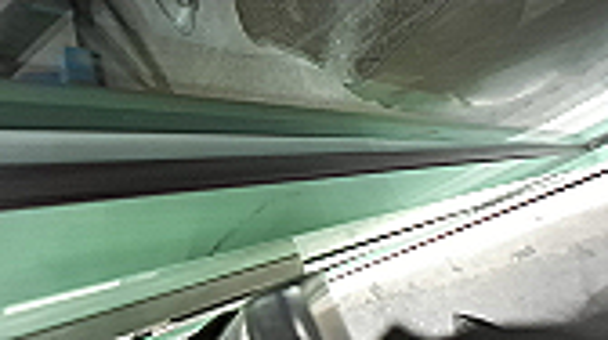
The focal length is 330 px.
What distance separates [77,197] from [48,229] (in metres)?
0.015

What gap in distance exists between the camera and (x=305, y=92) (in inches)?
6.58

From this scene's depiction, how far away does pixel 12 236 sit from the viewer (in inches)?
3.95

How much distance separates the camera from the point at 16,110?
10.3 cm

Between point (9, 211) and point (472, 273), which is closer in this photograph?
point (9, 211)

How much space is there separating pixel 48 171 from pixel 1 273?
0.136 ft

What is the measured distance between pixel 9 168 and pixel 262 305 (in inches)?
4.09

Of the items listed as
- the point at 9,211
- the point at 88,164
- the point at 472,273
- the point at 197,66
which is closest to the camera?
the point at 9,211

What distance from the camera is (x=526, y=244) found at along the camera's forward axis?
805 mm

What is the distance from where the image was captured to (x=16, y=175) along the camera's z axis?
98 millimetres

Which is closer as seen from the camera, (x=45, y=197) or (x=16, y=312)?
(x=45, y=197)

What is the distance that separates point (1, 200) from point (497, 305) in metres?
1.061

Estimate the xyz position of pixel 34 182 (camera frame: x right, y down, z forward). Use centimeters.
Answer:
(-8.3, 0.4, 10.0)

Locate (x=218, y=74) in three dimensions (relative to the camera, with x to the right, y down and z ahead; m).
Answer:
(-0.038, -0.044, 0.147)

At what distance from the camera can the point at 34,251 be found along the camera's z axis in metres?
0.110

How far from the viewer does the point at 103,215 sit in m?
0.115

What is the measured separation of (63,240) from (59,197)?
0.86 inches

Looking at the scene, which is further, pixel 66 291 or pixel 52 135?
pixel 66 291

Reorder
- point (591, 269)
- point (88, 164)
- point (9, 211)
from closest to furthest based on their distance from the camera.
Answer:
point (9, 211) → point (88, 164) → point (591, 269)

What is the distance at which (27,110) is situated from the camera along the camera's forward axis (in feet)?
0.345

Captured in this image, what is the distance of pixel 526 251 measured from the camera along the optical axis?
0.815 metres

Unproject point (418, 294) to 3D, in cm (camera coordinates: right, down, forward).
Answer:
(37.3, 40.6, 105.6)

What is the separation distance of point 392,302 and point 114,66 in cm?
118.7
